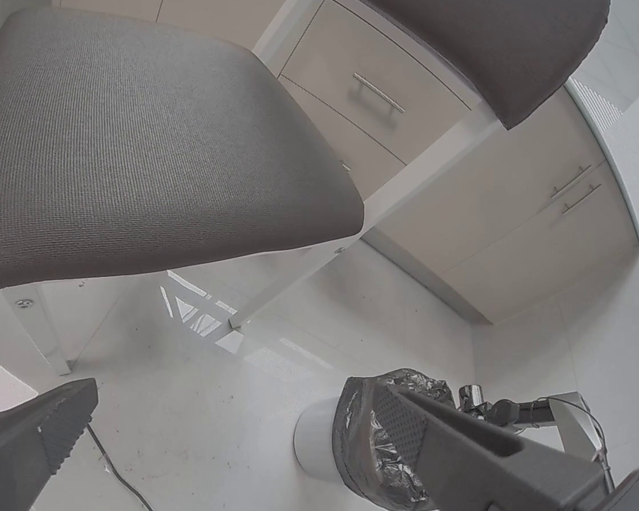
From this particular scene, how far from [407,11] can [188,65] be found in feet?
0.816

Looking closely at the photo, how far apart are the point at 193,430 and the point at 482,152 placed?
3.092ft

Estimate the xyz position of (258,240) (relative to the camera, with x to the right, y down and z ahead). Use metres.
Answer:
(-0.046, -0.011, 0.223)

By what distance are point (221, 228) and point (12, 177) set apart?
13.9cm

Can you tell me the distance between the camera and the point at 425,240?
1.004 m

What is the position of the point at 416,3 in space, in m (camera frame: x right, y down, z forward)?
(0.121, -0.257, 0.255)

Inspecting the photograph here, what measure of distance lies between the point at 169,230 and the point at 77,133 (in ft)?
0.321

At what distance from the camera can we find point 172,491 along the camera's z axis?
1.312 feet

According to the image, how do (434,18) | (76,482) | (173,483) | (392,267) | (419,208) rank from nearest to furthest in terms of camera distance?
1. (434,18)
2. (76,482)
3. (173,483)
4. (419,208)
5. (392,267)

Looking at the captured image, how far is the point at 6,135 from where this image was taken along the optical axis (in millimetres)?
106

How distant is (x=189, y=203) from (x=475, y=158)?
2.683 feet

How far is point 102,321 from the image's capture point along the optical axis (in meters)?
0.456

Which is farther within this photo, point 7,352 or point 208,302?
point 208,302

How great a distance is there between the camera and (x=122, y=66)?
0.664 ft

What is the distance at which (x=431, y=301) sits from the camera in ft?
4.031

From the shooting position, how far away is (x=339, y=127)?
2.537 feet

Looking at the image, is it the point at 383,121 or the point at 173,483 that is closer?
the point at 173,483

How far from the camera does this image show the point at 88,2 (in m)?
0.504

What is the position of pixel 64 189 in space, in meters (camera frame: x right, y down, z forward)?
(-0.143, -0.038, 0.124)

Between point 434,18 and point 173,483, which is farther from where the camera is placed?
point 173,483

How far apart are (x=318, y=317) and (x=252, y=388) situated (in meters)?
0.279

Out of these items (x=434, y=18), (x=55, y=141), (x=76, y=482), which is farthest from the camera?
(x=76, y=482)

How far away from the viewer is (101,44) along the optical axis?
0.200m
